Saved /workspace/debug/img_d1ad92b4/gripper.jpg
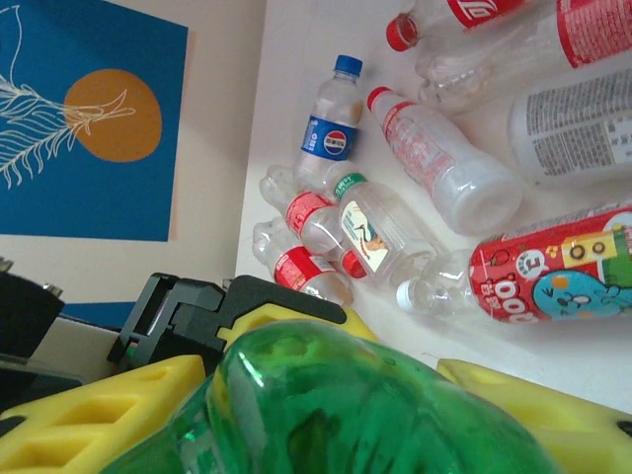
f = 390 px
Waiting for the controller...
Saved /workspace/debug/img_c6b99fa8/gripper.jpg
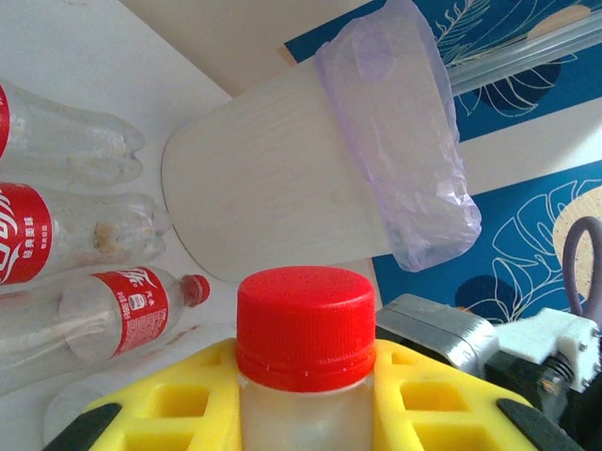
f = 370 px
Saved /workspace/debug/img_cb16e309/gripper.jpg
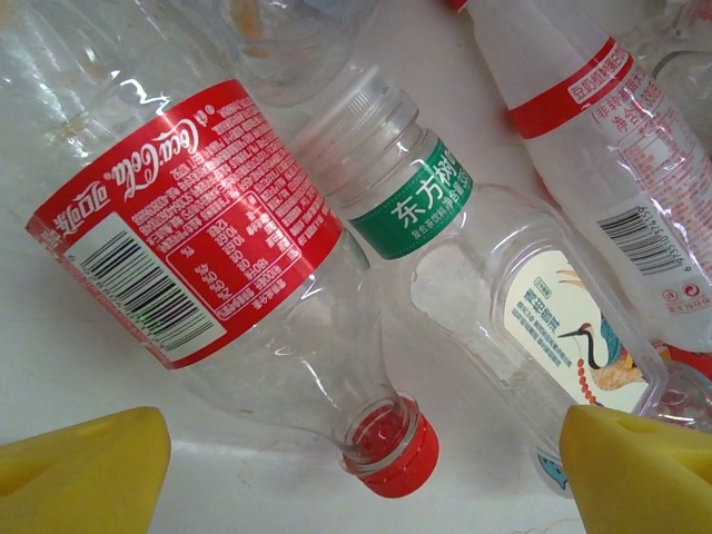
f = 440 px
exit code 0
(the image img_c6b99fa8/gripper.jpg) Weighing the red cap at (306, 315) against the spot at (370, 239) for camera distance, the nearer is the red cap at (306, 315).
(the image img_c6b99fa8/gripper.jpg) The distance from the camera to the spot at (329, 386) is 6.8cm.
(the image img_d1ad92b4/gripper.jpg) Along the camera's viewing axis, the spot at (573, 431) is 6.1cm out.
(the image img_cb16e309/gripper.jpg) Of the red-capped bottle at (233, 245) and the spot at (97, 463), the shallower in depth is the spot at (97, 463).
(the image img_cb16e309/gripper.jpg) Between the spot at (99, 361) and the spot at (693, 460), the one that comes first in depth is the spot at (693, 460).
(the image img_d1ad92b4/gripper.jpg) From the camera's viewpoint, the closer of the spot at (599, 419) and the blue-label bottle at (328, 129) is the spot at (599, 419).
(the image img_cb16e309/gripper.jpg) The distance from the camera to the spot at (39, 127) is 8.1cm.
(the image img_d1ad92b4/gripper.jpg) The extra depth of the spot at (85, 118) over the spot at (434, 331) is 31.5cm.
